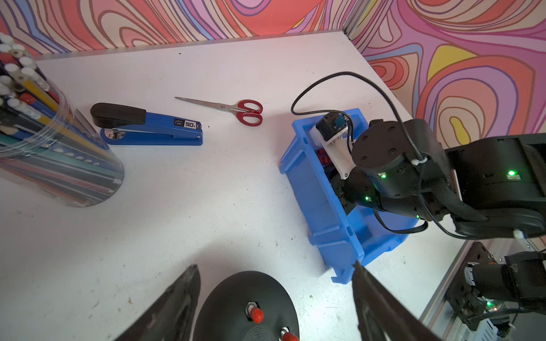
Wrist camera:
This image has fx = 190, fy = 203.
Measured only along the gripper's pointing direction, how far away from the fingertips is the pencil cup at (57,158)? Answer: 10.9 cm.
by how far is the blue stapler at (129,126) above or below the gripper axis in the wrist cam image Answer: Up 1.0 cm.
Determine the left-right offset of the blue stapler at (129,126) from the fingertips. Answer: Left 22.0 cm.
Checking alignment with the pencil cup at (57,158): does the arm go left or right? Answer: Left.
